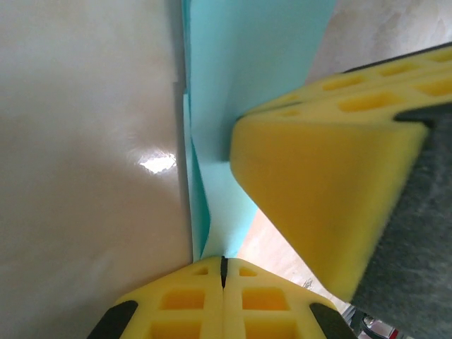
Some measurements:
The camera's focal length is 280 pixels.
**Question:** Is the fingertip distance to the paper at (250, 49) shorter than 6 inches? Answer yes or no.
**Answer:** yes

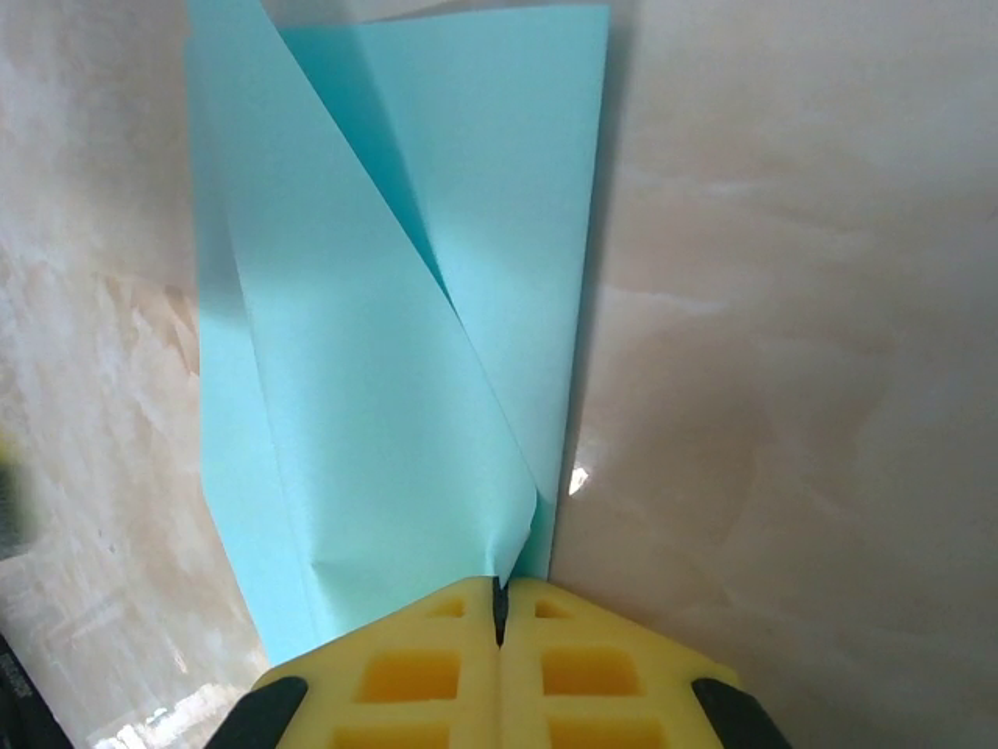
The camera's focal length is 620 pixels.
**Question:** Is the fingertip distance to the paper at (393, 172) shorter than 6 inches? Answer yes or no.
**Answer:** yes

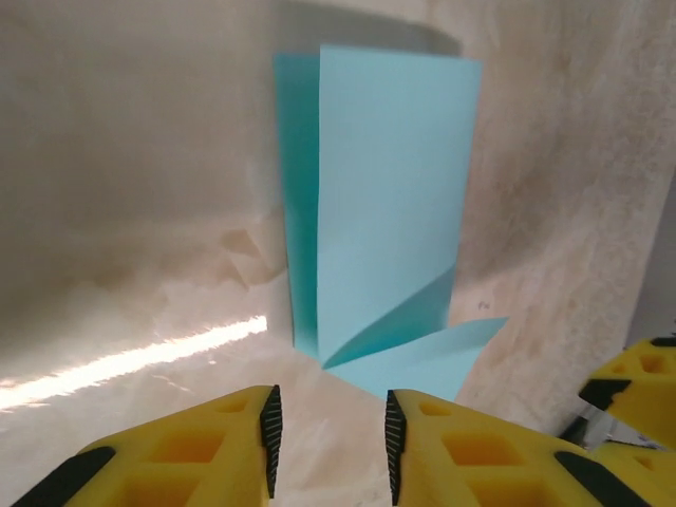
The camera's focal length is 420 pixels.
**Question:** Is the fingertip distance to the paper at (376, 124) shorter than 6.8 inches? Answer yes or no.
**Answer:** yes

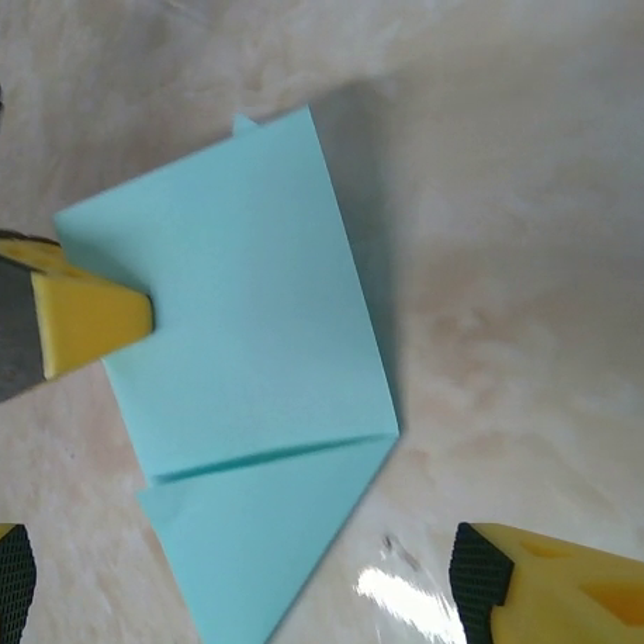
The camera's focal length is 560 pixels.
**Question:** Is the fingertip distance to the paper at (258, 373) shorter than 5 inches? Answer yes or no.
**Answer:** yes

